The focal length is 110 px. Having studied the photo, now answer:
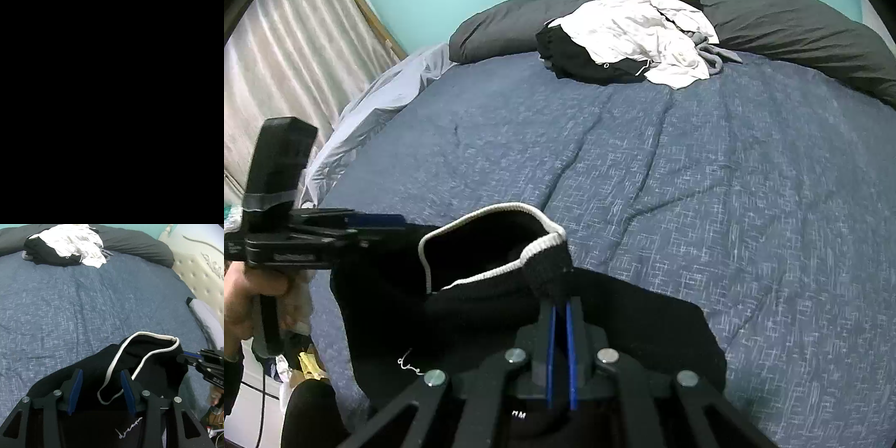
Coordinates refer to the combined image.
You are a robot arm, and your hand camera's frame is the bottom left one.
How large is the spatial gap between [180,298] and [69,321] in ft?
2.284

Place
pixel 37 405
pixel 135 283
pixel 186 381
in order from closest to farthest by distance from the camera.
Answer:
pixel 37 405, pixel 186 381, pixel 135 283

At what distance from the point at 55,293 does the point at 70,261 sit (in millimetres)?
214

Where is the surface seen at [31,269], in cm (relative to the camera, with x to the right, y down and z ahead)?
(-32.3, -28.5, 30.6)

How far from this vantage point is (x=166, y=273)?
73.4cm

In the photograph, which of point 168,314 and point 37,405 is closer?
point 37,405

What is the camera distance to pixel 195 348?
1.354ft

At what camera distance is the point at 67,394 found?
0.072 metres

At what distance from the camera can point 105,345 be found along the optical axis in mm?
272

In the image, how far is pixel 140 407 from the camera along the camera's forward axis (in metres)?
0.065

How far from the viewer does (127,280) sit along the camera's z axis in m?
0.468

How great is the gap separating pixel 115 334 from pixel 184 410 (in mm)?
256

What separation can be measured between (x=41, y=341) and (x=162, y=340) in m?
0.250

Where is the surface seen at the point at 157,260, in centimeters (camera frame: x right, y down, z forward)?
(41.8, -66.7, 74.4)

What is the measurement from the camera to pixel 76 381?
95 millimetres

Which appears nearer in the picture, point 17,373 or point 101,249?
point 17,373

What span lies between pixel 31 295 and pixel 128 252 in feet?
2.455

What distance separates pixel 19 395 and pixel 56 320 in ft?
0.654

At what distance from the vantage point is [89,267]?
43.3 centimetres

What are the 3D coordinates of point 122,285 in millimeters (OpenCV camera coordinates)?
(48, -215, 433)

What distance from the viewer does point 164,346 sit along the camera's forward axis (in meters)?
0.182

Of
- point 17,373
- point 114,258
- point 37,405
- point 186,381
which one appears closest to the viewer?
point 37,405

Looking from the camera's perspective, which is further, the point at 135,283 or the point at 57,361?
the point at 135,283
